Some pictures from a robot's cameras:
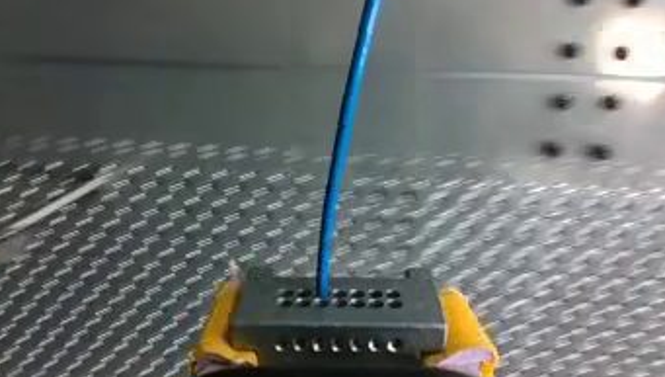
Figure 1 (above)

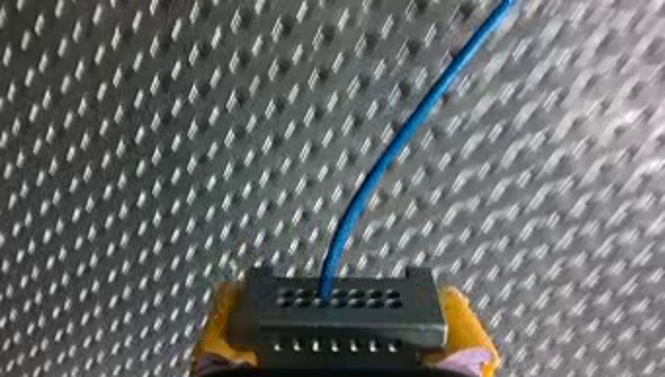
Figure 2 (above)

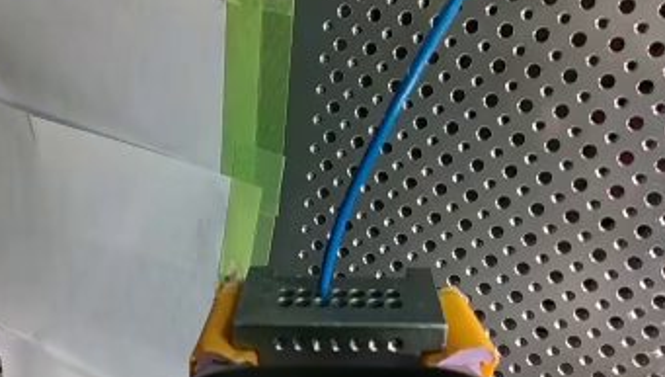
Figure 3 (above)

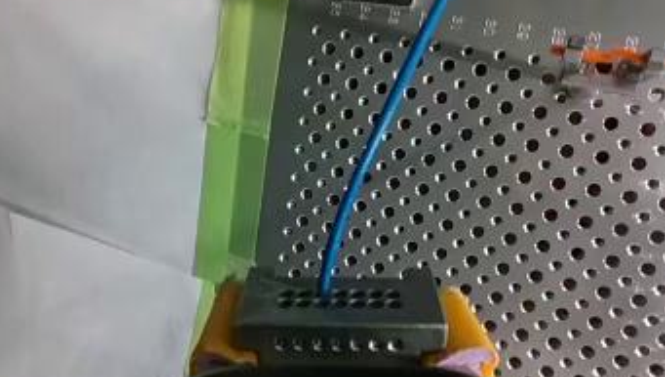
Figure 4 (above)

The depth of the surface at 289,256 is 0.425 metres.
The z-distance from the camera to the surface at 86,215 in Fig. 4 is 0.487 metres.
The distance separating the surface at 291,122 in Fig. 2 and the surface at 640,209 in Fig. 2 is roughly 0.179 metres.
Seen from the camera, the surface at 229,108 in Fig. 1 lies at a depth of 0.395 metres.
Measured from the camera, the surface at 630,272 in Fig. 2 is 0.306 metres away.
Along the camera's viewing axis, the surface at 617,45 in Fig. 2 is 0.262 metres out.
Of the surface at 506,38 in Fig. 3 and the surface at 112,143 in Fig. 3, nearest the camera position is the surface at 506,38 in Fig. 3.
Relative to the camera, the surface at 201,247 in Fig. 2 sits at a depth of 0.343 metres.
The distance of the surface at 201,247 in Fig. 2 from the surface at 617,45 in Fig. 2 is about 0.238 metres.
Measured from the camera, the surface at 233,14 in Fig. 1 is 0.379 metres away.
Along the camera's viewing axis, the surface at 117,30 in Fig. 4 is 0.453 metres out.
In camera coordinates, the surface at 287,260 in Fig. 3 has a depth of 0.437 metres.
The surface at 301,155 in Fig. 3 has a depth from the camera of 0.413 metres.
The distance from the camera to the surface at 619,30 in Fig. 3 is 0.327 metres.
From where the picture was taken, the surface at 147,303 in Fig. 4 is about 0.474 metres away.
